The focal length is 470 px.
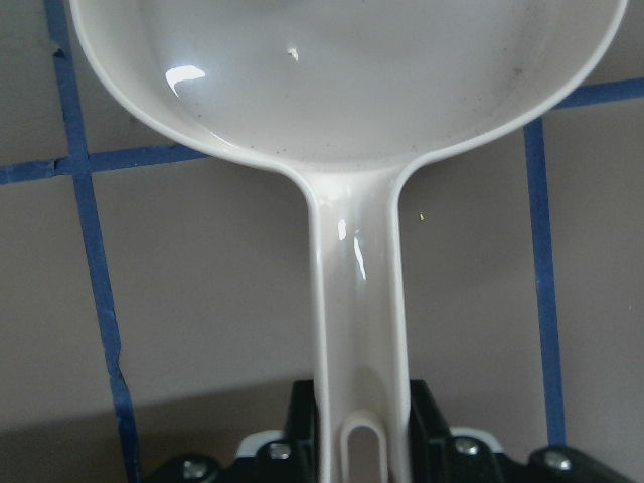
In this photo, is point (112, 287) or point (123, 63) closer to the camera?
point (123, 63)

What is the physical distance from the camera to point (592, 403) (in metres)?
0.262

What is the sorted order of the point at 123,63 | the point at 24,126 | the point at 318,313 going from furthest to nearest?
the point at 24,126, the point at 123,63, the point at 318,313

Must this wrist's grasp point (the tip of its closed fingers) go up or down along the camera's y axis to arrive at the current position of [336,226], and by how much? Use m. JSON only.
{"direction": "up", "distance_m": 0.062}

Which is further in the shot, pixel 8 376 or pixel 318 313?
pixel 8 376

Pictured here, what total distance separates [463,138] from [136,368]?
0.208 meters

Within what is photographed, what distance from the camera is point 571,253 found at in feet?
0.830

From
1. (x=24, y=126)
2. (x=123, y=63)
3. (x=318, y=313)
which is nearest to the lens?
(x=318, y=313)

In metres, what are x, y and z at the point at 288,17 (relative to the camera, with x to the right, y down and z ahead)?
(-0.016, -0.101, 0.211)

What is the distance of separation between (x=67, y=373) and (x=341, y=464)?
194mm

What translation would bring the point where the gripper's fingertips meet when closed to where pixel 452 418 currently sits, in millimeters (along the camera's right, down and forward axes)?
(60, 42, 103)

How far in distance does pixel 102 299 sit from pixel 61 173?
0.070m

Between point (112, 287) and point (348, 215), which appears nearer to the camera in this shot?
point (348, 215)

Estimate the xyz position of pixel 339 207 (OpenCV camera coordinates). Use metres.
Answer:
(0.005, -0.011, 0.146)

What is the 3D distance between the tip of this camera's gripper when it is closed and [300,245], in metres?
0.110

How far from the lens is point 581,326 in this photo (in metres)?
0.257

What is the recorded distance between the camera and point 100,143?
0.809 ft

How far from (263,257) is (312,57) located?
0.104 meters

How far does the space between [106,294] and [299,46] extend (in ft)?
0.540

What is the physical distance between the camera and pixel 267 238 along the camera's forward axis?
252mm

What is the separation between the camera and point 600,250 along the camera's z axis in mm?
253

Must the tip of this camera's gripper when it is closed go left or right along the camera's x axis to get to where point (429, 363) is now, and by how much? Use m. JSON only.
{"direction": "right", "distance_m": 0.046}

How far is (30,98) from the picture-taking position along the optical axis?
244 millimetres

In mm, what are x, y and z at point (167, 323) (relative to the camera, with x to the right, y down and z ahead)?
(-86, 45, 257)

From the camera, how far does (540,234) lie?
0.252m

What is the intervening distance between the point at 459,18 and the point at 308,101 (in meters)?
0.075

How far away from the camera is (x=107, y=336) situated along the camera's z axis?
25.7 cm
